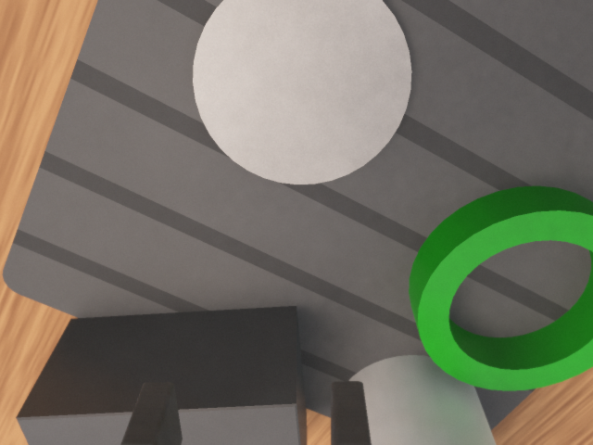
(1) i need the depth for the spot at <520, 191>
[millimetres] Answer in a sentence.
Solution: It's 249 mm away.
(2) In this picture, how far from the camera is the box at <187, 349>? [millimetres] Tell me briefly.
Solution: 262 mm or so.
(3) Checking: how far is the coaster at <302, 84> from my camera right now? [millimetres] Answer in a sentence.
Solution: I'd estimate 226 mm.
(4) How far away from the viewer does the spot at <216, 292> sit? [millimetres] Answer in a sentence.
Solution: That's 282 mm.
